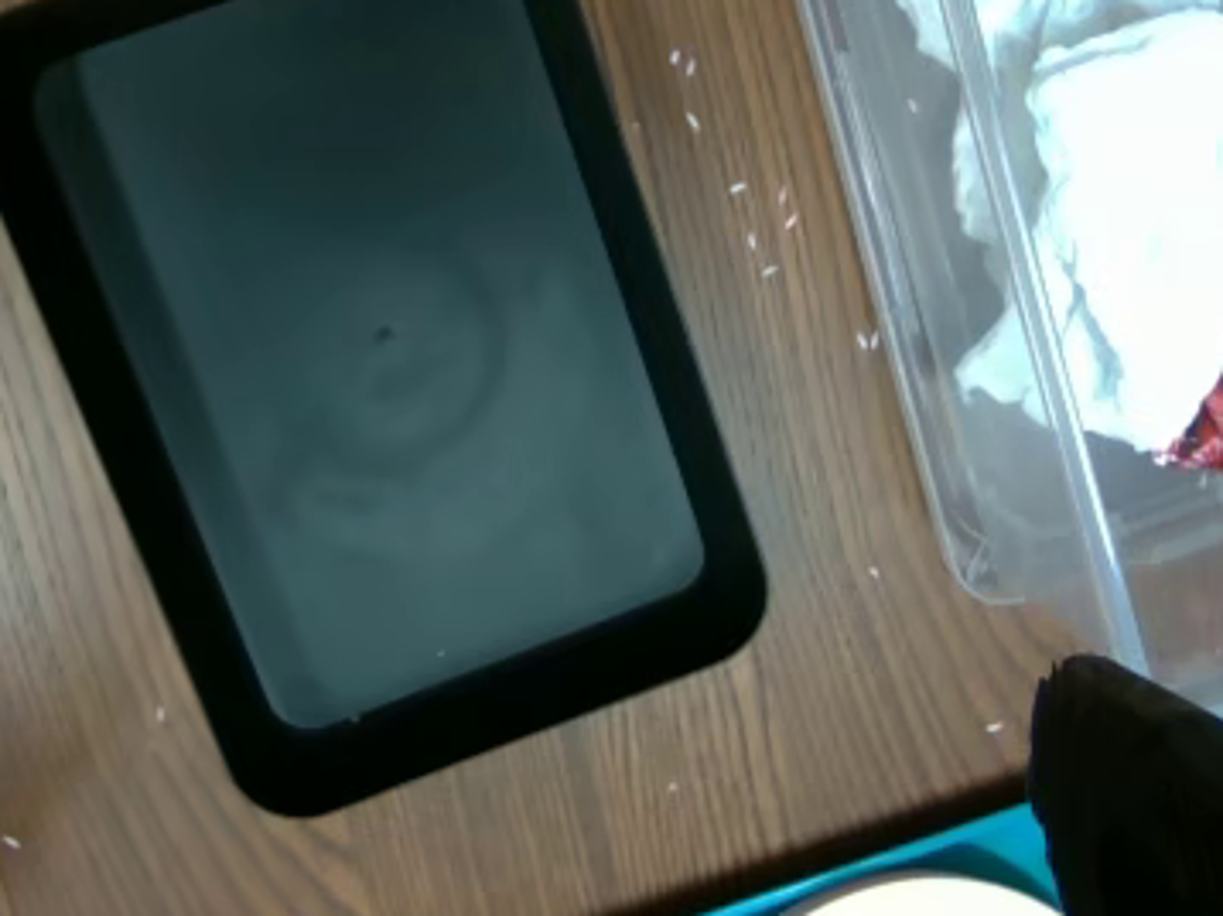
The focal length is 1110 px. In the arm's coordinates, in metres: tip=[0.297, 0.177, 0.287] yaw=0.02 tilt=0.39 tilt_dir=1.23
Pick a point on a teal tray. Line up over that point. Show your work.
Teal tray: pixel (988, 849)
Spot straight below the gripper: (385, 326)
Gap right in the image ≈ 0.232 m
Gap up in the image ≈ -0.205 m
Image right, in the arm's axes = (cos(yaw), sin(yaw)) = (cos(0.02), sin(0.02)) = (1.000, 0.020)
Image up, in the arm's axes = (-sin(yaw), cos(yaw)) = (-0.020, 1.000)
Move = gap right × image right + gap up × image up = 0.232 × (1.000, 0.020) + (-0.205) × (-0.020, 1.000) = (0.236, -0.200) m
Goal = tip + move = (0.297, 0.177) + (0.236, -0.200) = (0.533, -0.023) m
Length of the move = √(0.236² + (-0.200)²) = 0.309 m
Lined up to begin with (within 0.02 m)? 0.309 ≥ 0.02, so no
